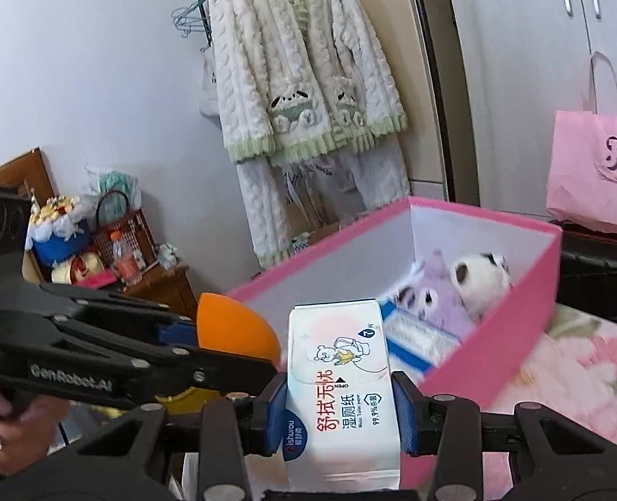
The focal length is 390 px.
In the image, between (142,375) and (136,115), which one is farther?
(136,115)

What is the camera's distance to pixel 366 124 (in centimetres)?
117.3

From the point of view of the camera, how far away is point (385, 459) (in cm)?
10.9

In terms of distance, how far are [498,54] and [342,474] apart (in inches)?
41.33

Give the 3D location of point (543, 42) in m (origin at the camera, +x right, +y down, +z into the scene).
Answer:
(0.555, -0.534, 0.740)

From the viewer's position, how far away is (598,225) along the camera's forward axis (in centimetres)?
70.6

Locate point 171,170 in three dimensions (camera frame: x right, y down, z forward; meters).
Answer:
(-0.548, -0.326, 1.485)

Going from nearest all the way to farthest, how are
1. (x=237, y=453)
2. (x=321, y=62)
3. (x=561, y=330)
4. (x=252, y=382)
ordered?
1. (x=237, y=453)
2. (x=252, y=382)
3. (x=561, y=330)
4. (x=321, y=62)

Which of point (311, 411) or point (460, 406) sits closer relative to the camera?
point (460, 406)

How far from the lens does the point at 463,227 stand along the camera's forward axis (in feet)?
1.412

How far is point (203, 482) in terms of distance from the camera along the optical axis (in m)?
0.058

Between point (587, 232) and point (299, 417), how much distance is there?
0.925m

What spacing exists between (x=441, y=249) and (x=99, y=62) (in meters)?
1.385

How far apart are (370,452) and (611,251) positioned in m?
0.853

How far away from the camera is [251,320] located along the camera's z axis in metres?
0.201

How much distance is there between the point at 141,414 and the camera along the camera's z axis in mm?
82

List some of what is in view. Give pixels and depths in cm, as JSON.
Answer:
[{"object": "wipes pack", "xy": [341, 379], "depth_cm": 13.3}]

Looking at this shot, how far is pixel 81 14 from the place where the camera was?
1087 mm
